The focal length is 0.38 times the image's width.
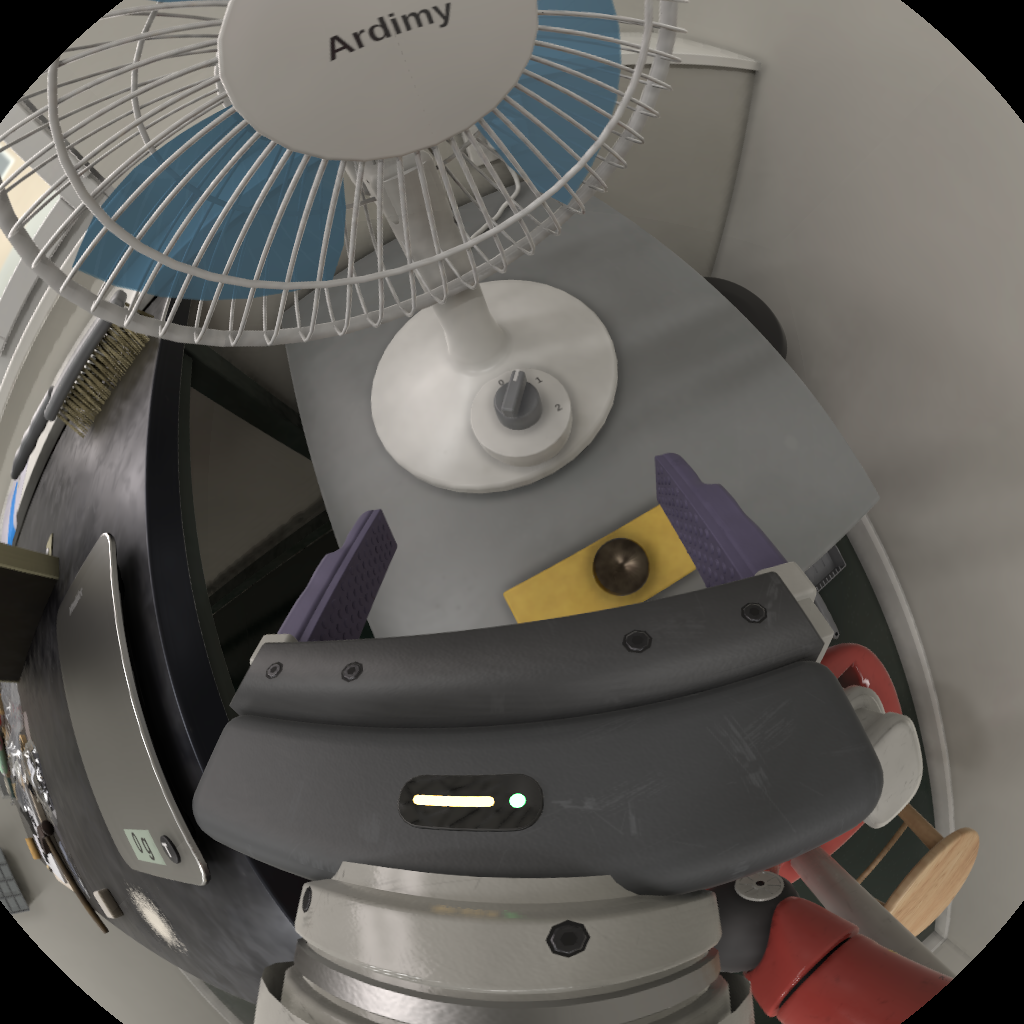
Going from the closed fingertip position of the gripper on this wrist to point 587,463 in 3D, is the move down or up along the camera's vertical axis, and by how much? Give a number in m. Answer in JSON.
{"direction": "up", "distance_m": 0.032}

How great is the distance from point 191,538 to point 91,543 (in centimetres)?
10.3

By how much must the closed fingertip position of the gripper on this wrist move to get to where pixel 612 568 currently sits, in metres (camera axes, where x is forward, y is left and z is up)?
(0.075, -0.059, -0.038)

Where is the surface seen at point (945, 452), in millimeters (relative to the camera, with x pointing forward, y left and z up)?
(365, -763, 105)

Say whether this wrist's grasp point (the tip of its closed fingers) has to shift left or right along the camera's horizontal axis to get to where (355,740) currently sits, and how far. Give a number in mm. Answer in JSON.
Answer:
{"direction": "left", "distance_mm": 26}

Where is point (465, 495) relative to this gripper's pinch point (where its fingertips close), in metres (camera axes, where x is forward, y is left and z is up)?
(0.135, 0.037, 0.009)

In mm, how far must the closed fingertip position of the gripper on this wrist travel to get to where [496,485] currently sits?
120

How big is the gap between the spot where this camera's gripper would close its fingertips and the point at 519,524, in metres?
0.123

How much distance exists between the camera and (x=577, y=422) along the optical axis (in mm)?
267

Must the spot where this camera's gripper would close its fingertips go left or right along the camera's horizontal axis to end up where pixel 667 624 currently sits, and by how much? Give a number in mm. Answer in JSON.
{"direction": "right", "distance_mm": 23}

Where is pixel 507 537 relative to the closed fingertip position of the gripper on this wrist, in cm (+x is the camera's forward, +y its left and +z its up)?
(12.2, 0.5, -2.1)

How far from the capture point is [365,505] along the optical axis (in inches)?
11.90

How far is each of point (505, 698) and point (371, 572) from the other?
0.097 metres

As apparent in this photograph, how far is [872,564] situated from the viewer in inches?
26.02

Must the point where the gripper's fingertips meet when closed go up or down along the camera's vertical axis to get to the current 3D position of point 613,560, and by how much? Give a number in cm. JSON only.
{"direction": "down", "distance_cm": 3.3}

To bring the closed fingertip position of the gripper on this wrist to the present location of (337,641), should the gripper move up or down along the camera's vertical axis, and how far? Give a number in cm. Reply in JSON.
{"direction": "down", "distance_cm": 3.0}

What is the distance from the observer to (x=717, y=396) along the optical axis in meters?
0.271

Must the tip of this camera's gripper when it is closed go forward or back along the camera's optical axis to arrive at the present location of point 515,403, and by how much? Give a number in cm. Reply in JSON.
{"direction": "forward", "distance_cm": 7.7}

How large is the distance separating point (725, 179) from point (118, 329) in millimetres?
956

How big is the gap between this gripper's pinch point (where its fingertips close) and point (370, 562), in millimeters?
61
